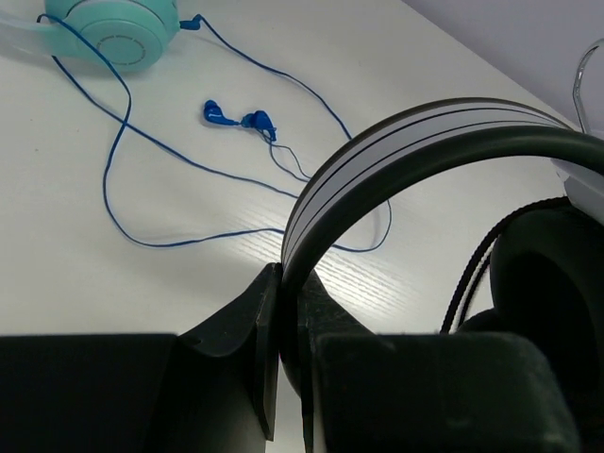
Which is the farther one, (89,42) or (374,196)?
(89,42)

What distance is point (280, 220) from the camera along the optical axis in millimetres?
338

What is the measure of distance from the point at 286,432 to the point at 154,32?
33.5 centimetres

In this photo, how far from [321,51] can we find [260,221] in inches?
7.54

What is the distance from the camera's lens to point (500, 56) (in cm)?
45.6

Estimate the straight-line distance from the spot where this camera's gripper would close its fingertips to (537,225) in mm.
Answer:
106

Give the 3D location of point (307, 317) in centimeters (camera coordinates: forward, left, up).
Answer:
(9.1, -0.1, -2.1)

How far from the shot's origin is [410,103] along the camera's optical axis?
16.08 inches

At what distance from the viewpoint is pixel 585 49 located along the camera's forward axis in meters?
0.41

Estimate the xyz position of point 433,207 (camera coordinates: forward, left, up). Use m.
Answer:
(0.398, -0.139, 0.027)

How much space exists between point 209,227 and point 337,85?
0.647ft

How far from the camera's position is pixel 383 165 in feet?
0.34

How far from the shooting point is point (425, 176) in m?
0.10

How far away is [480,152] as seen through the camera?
97 millimetres

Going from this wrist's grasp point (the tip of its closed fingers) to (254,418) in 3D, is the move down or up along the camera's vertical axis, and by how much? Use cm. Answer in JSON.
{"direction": "down", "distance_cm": 2.0}

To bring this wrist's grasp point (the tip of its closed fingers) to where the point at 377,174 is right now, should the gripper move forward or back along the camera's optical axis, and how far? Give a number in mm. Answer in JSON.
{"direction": "back", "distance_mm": 47}

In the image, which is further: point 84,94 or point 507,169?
point 507,169

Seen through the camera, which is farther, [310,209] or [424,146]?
[310,209]

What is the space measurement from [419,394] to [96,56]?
1.047 feet

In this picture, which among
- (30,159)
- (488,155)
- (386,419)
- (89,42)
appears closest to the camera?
(386,419)

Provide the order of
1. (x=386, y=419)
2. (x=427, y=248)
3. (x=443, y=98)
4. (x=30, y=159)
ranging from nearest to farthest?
(x=386, y=419)
(x=30, y=159)
(x=427, y=248)
(x=443, y=98)

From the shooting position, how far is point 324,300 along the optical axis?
0.336 ft

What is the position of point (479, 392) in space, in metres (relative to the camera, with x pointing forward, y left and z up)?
(0.031, -0.015, -0.013)

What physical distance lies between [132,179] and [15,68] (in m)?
0.12

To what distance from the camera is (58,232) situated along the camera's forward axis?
0.28 metres

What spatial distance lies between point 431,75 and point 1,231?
43.9cm

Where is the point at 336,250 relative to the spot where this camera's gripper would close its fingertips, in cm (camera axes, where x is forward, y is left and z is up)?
(20.3, -3.6, -0.2)
